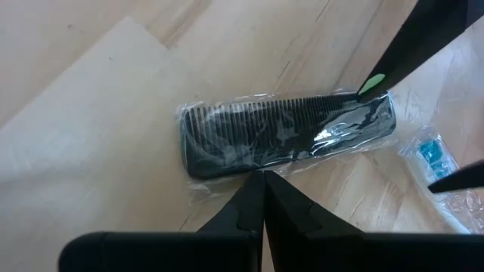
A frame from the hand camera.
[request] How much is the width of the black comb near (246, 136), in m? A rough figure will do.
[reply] 0.03 m
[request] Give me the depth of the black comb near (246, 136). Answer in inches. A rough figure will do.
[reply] 4 in
